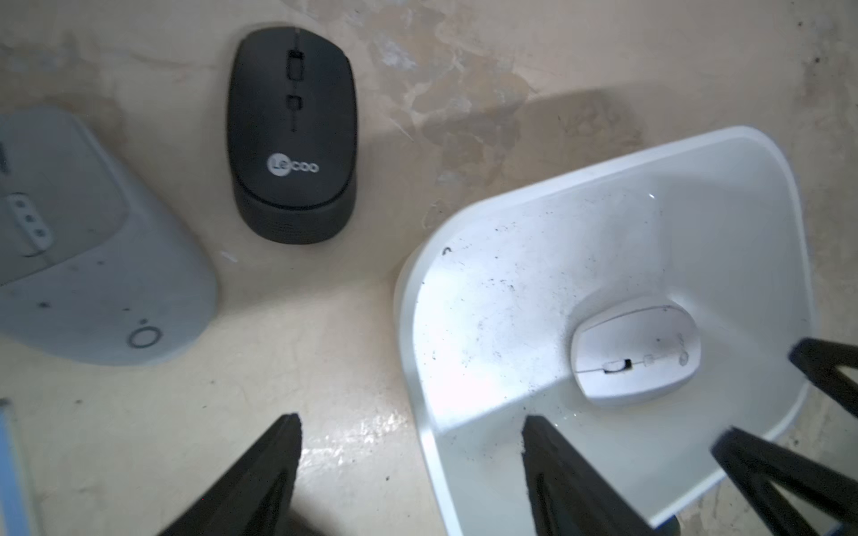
the white mouse at [636, 347] major axis length: 8.9 centimetres.
the black mouse at [293, 101] major axis length: 9.5 centimetres.
shallower of the black mouse at [293, 101] and the white mouse at [636, 347]: The black mouse.
